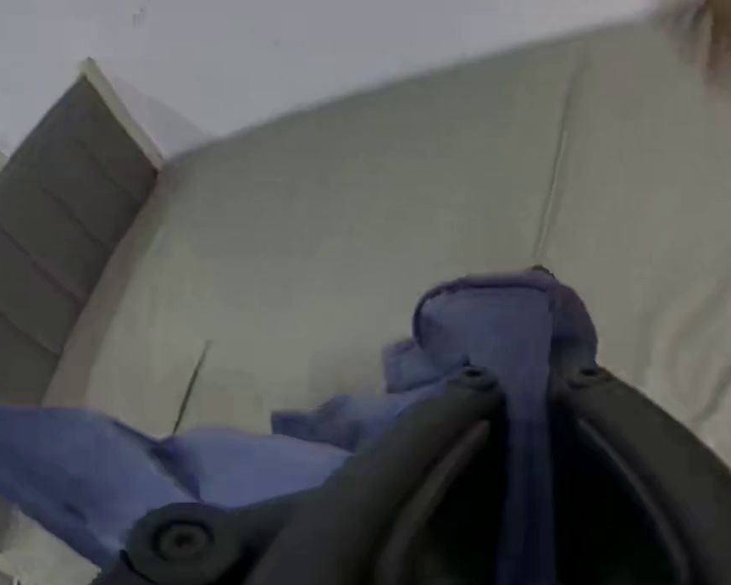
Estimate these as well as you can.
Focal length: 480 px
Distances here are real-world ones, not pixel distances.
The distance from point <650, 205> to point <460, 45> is 23.1 inches.
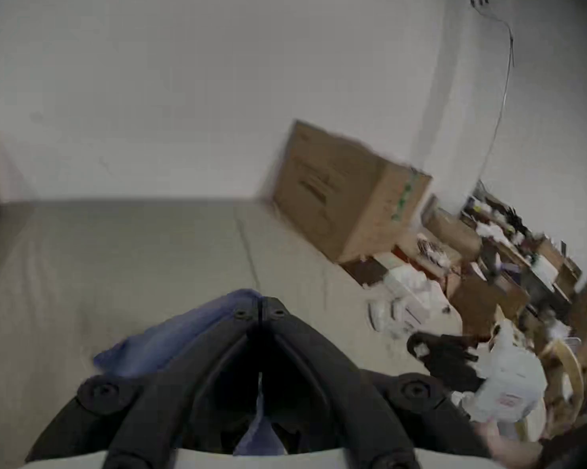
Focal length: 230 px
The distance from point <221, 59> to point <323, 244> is 37.2 inches.
